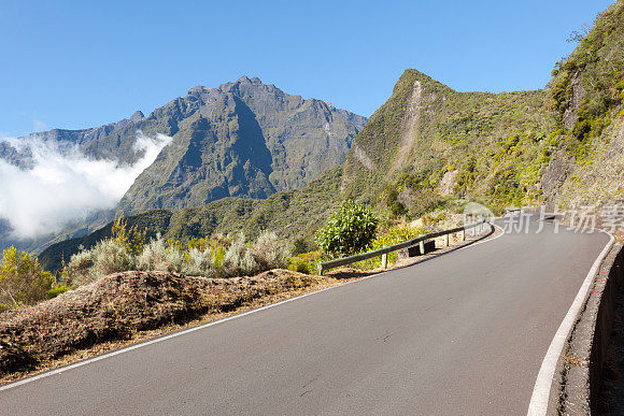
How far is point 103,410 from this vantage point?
12.0 ft

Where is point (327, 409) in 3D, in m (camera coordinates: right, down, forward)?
(0.13, 1.88, 3.83)

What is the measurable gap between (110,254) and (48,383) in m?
6.06

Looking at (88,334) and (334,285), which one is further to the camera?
(334,285)

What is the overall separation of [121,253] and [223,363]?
6417 millimetres

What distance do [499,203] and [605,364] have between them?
53.8 m

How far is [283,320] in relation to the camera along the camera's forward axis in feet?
22.6

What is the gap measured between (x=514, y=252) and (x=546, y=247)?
1884 millimetres

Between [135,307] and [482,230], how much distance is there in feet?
74.5

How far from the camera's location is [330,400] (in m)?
4.00

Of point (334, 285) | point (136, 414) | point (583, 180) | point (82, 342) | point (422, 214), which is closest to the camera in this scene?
point (136, 414)

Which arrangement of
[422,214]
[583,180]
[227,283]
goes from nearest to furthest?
[227,283] < [583,180] < [422,214]

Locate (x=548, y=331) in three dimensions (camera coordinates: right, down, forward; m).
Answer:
(3.44, 1.83, 6.41)

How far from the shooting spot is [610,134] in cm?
3161

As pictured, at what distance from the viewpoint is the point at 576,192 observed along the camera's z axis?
33879 millimetres

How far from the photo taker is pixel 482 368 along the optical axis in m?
4.99

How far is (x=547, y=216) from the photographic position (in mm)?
34947

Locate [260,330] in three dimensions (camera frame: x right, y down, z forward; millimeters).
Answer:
(-811, 1913, 6306)

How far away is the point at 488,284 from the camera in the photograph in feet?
32.9

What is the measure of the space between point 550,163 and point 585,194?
55.4 ft

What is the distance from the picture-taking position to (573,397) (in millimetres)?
4229

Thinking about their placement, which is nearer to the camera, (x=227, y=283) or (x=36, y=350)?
(x=36, y=350)

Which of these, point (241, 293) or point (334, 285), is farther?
point (334, 285)
